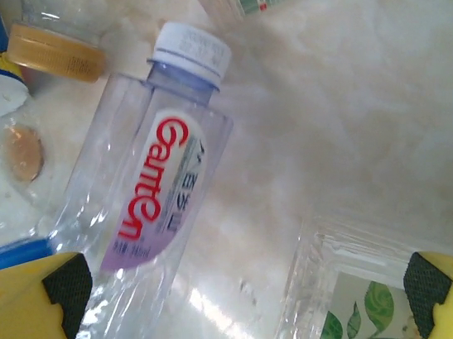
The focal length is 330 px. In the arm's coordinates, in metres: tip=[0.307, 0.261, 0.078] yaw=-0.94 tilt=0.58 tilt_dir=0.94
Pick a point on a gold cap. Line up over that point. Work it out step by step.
Gold cap: at (56, 51)
Going straight down, the gripper lands at: (274, 231)
Error right in the image ~ -0.098 m
Error up in the image ~ 0.086 m
Image right, in the arm's axes = (cos(yaw), sin(yaw)) = (cos(-0.94), sin(-0.94)) = (0.590, -0.808)
Image up, in the arm's axes = (-sin(yaw), cos(yaw)) = (0.808, 0.590)
Move = error right * image right + error up * image up = -0.098 * (0.590, -0.808) + 0.086 * (0.808, 0.590) = (0.012, 0.130) m
Target = tip + move = (0.307, 0.261) + (0.012, 0.130) = (0.319, 0.391) m
Distance to move = sqrt(0.012**2 + 0.130**2) = 0.131 m
Lined up already (within 0.02 m)? 0.131 >= 0.02, so no
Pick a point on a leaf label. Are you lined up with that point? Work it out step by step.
Leaf label: at (354, 299)
Going straight down, the gripper lands at: (274, 231)
Error right in the image ~ 0.037 m
Error up in the image ~ -0.031 m
Image right, in the arm's axes = (cos(yaw), sin(yaw)) = (cos(-0.94), sin(-0.94)) = (0.590, -0.808)
Image up, in the arm's axes = (-sin(yaw), cos(yaw)) = (0.808, 0.590)
Move = error right * image right + error up * image up = 0.037 * (0.590, -0.808) + (-0.031) * (0.808, 0.590) = (-0.003, -0.048) m
Target = tip + move = (0.307, 0.261) + (-0.003, -0.048) = (0.304, 0.213) m
Distance to move = sqrt((-0.003)**2 + (-0.048)**2) = 0.048 m
Lined up (within 0.02 m)? 0.048 >= 0.02, so no
